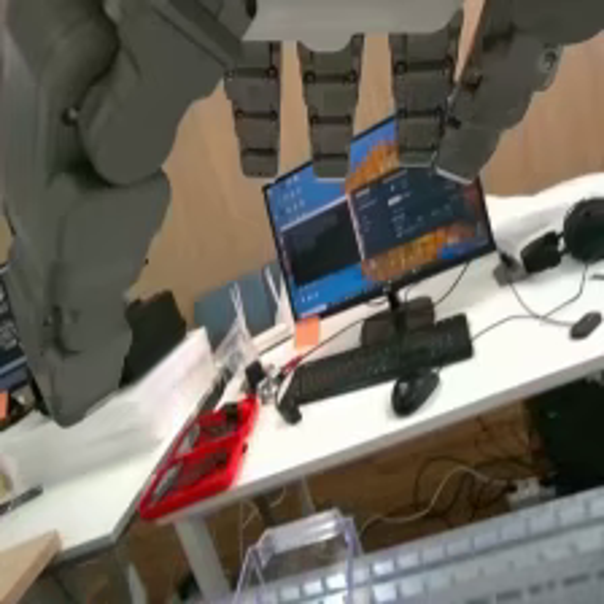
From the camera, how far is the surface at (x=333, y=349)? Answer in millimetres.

Roughly 1062 mm.

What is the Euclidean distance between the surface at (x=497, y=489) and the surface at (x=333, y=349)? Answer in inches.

They're about 35.5 in apart.

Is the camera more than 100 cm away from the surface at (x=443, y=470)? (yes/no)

Yes.

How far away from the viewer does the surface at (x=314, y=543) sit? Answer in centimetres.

The camera is 36.3 cm from the surface at (x=314, y=543).

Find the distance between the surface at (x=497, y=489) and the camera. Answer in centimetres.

Approximately 144.4 cm.

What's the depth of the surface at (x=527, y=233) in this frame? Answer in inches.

About 37.7 in.

